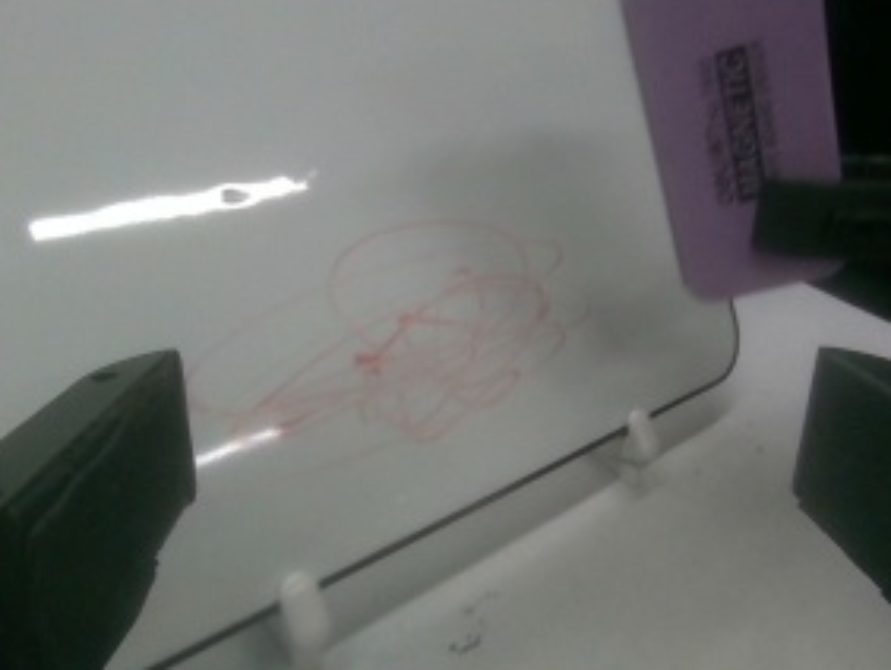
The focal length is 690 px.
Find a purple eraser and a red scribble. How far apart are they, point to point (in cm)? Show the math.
Purple eraser: at (725, 20), depth ≈ 19.6 cm
Red scribble: at (437, 289), depth ≈ 25.9 cm
Difference across the image ≈ 11.0 cm
Depth difference = 25.9 − 19.6 = 6.3 cm
Straight-line distance = √(difference across the image² + depth difference²) = √(11.0² + 6.3²) = 12.7 cm
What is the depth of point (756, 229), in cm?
21.0
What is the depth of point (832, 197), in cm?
19.7
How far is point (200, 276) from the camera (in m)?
0.21
